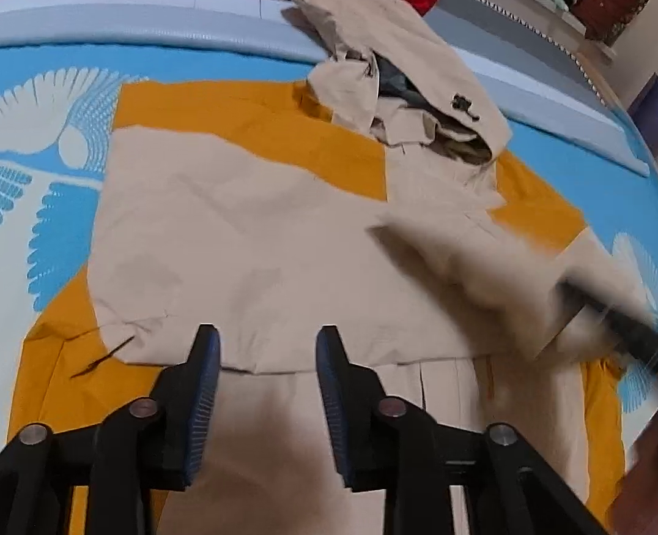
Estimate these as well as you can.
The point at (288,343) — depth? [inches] It's roughly 10 in from the lens.
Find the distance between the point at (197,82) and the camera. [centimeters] Maybe 34 cm.
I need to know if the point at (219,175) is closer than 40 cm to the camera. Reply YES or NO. YES
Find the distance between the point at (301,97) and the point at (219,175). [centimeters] Somewhere around 17 cm.
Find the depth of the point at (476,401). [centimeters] 29 cm, roughly.
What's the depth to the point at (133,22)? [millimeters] The camera is 348 mm from the point at (133,22).
